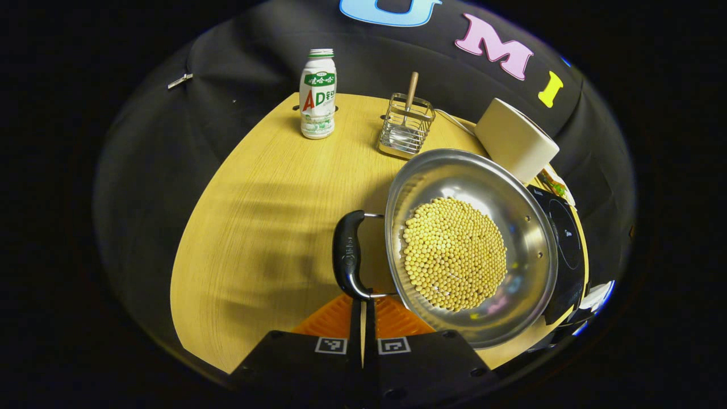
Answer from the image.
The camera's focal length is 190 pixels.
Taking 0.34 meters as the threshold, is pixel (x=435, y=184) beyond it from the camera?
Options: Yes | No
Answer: No
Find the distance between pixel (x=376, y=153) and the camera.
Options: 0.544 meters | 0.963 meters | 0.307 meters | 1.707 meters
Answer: 0.307 meters
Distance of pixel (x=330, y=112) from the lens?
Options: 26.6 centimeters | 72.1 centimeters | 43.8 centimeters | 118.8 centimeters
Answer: 26.6 centimeters
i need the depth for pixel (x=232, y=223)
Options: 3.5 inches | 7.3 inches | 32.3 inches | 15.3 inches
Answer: 7.3 inches
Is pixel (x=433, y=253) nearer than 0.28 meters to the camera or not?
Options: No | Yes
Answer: Yes
